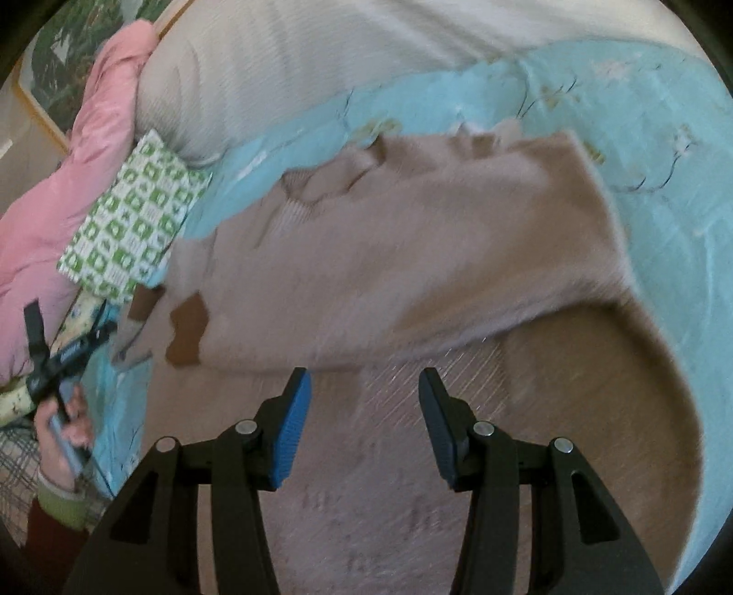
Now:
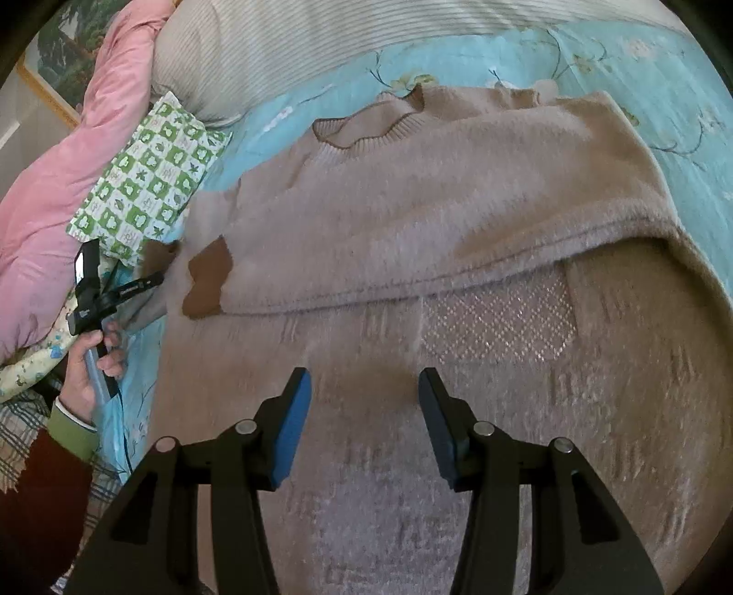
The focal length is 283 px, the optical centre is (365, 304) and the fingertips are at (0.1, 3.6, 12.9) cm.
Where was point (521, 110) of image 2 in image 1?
[478, 162]
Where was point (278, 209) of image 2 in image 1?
[248, 265]
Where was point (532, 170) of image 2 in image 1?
[480, 232]
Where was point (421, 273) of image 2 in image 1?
[364, 345]
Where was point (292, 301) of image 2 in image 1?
[258, 363]
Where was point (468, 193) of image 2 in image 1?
[414, 260]
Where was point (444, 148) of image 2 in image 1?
[397, 207]
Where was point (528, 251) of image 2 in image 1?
[464, 325]
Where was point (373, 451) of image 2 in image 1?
[326, 497]
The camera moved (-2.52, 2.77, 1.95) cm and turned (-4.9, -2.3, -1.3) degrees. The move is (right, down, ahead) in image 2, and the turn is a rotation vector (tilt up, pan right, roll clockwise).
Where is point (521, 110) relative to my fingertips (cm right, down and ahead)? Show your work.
Same point in image 1: (478, 162)
Lens distortion: too large to triangulate
Depth ≈ 16.3 cm
Right of the camera ≈ 12.7 cm
Down from the camera ≈ -15.7 cm
Offset = (right, down, depth) - fingertips = (12.7, -15.7, 16.3) - (0.1, 3.6, 12.9) = (12.6, -19.3, 3.4) cm
Would the fingertips close on that exact spot? no
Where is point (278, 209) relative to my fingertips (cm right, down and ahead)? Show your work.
Same point in image 1: (248, 265)
Lens distortion: too large to triangulate
Depth ≈ 25.0 cm
Right of the camera ≈ -8.2 cm
Down from the camera ≈ -9.0 cm
Offset = (right, down, depth) - fingertips = (-8.2, -9.0, 25.0) - (0.1, 3.6, 12.9) = (-8.3, -12.6, 12.1) cm
Would the fingertips close on that exact spot? no
